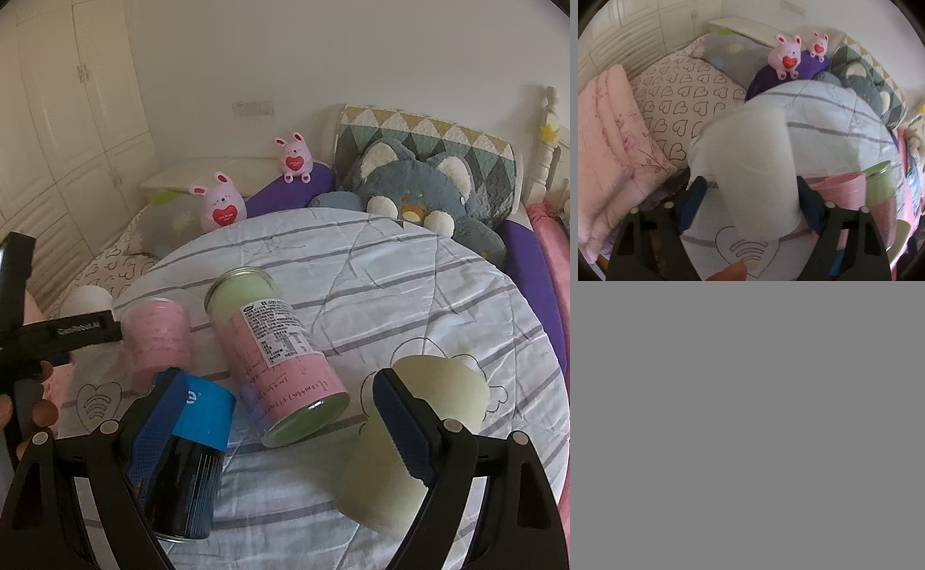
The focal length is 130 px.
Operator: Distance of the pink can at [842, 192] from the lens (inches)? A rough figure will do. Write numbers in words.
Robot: Three inches
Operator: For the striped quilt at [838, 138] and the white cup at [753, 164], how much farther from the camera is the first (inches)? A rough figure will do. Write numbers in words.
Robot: Three inches
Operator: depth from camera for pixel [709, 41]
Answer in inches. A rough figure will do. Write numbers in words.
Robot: Thirty inches
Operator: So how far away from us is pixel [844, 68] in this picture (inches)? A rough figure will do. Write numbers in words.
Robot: Twenty-two inches
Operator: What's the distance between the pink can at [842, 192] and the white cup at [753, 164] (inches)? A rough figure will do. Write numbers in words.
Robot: Three inches
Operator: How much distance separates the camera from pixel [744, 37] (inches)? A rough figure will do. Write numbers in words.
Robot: Thirty inches
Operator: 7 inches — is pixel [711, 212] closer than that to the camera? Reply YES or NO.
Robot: YES
